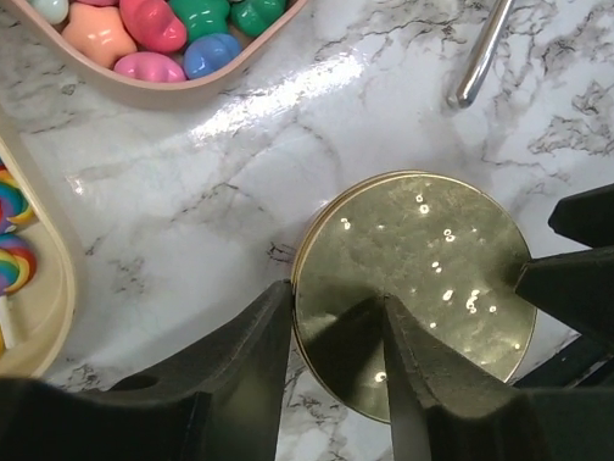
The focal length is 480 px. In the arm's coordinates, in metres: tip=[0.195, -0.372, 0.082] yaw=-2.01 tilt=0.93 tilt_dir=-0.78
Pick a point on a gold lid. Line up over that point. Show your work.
Gold lid: at (423, 238)
Where the gripper would land: (337, 307)
Error right in the image ≈ 0.027 m
Error up in the image ≈ 0.022 m
Image right, in the arm's axes = (cos(yaw), sin(yaw)) = (cos(-2.01), sin(-2.01)) = (-0.425, -0.905)
Image up, in the arm's axes = (-sin(yaw), cos(yaw)) = (0.905, -0.425)
Move = error right · image right + error up · image up = 0.027 · (-0.425, -0.905) + 0.022 · (0.905, -0.425) = (0.008, -0.034) m
Target = tip + move = (0.195, -0.372) + (0.008, -0.034) = (0.203, -0.406) m
Length of the move = √(0.008² + (-0.034)²) = 0.035 m
Already lined up (within 0.02 m)? 0.035 ≥ 0.02, so no
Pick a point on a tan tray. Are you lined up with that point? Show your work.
Tan tray: at (44, 305)
Where the gripper would land: (337, 307)
Error right in the image ≈ -0.090 m
Error up in the image ≈ -0.002 m
Image right, in the arm's axes = (cos(yaw), sin(yaw)) = (cos(-2.01), sin(-2.01)) = (-0.425, -0.905)
Image up, in the arm's axes = (-sin(yaw), cos(yaw)) = (0.905, -0.425)
Move = error right · image right + error up · image up = -0.090 · (-0.425, -0.905) + (-0.002) · (0.905, -0.425) = (0.036, 0.082) m
Target = tip + move = (0.195, -0.372) + (0.036, 0.082) = (0.231, -0.290) m
Length of the move = √(0.036² + 0.082²) = 0.090 m
Lined up (within 0.02 m)? 0.090 ≥ 0.02, so no
